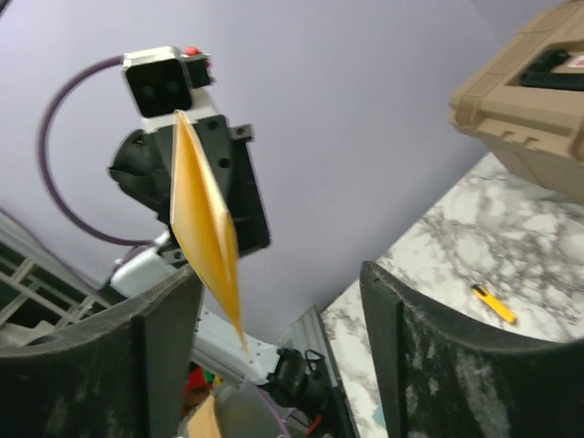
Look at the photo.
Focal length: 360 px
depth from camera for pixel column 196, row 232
127 mm

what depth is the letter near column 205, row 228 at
128 mm

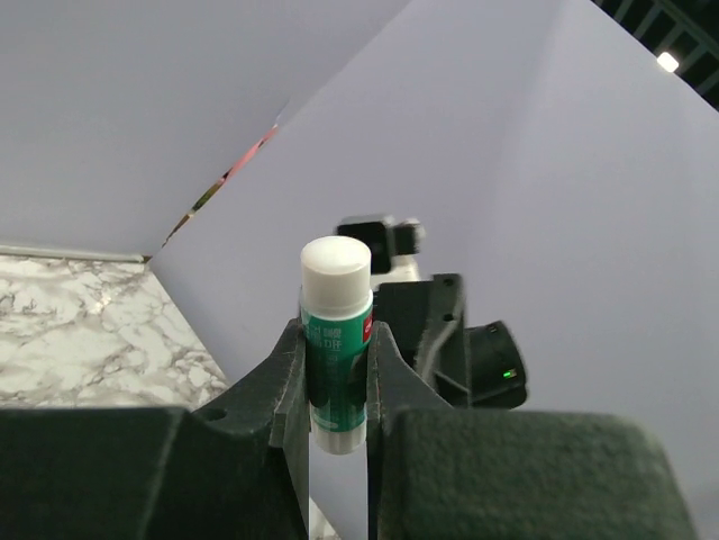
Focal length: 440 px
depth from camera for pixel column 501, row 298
763 mm

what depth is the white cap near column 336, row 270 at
106 mm

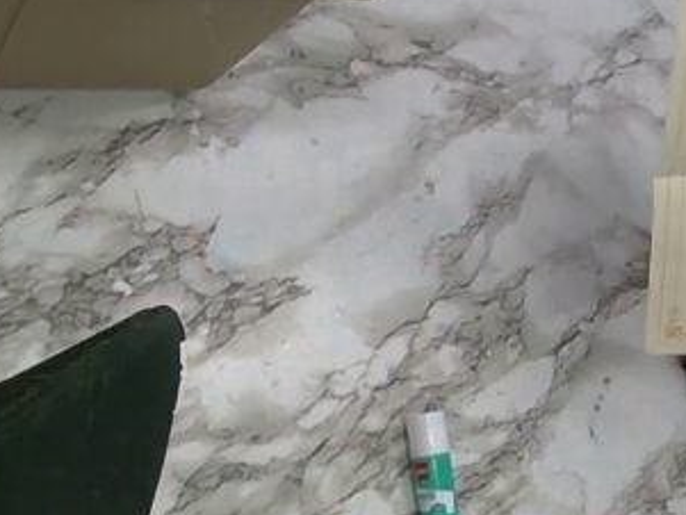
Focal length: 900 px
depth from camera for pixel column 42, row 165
410 mm

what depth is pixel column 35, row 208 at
403 mm

